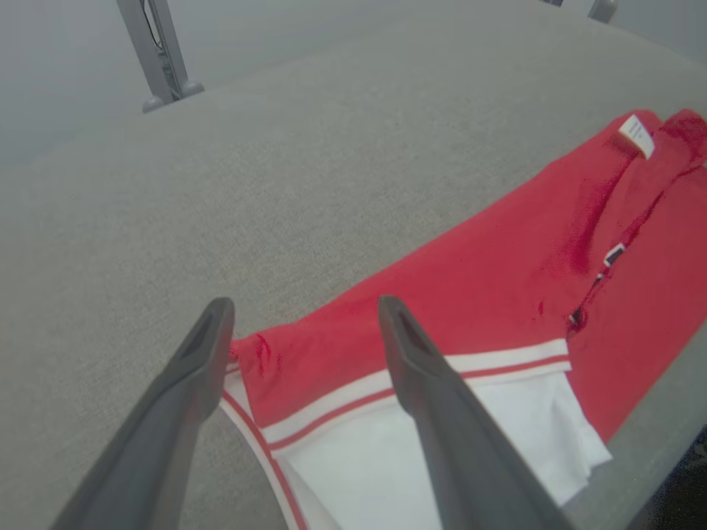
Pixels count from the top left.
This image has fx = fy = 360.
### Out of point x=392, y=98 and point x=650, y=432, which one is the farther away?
point x=392, y=98

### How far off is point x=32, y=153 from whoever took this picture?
approximately 51.2 cm

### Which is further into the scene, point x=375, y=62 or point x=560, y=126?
point x=375, y=62

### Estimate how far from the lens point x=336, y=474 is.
approximately 16.7 cm

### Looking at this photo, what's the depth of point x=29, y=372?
approximately 18.2 cm

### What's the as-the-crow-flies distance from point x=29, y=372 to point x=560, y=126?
approximately 43.6 cm

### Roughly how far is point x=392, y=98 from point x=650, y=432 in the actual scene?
approximately 31.2 cm

